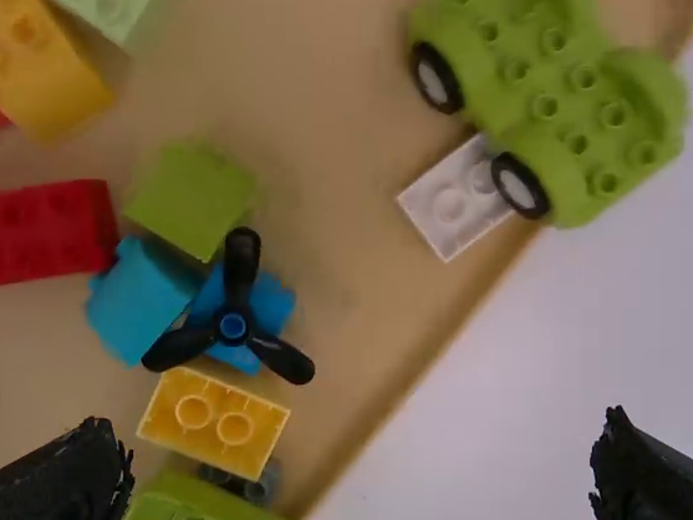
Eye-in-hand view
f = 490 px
Point to a black propeller. Don't guess: give "None" if it isn't shown.

(232, 327)

From the camera, how far is the red block at (30, 235), in inches? Don't guess: give "None" if it isn't shown.

6.5 inches

Find a white block. Give the pixel, then the depth in inches. Don't guess: give "None" if it isn't shown.

(453, 200), 7.3 inches

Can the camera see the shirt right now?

no

Where in the image can you see a larger yellow-orange block? Don't guess: give "None" if it isn't shown.

(24, 50)

